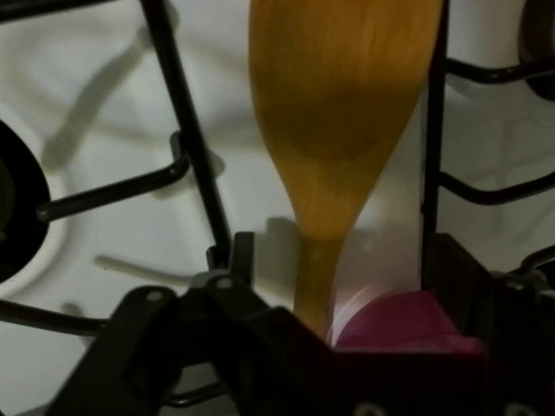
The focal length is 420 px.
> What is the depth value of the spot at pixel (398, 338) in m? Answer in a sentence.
The spot at pixel (398, 338) sits about 0.203 m away.
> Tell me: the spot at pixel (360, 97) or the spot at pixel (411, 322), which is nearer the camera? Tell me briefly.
The spot at pixel (360, 97), it seems.
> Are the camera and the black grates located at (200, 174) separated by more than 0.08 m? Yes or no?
Yes.
